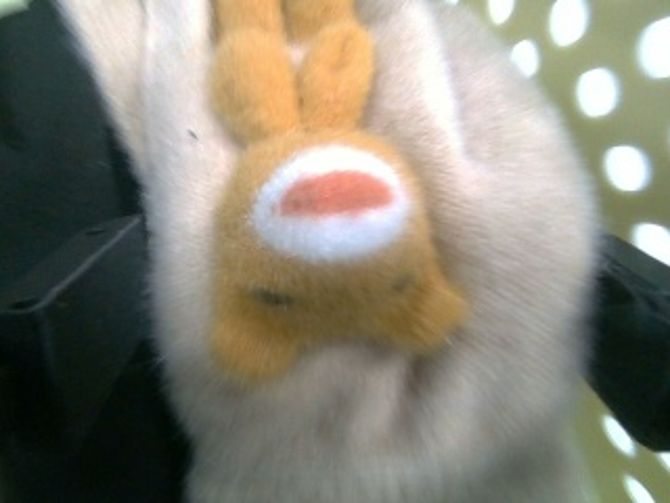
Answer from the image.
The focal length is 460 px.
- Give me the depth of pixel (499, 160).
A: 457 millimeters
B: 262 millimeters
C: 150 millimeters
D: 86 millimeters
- D
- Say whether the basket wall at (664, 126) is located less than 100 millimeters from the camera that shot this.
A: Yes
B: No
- A
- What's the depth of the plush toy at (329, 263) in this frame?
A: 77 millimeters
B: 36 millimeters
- A
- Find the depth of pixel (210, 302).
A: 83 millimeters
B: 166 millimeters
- A
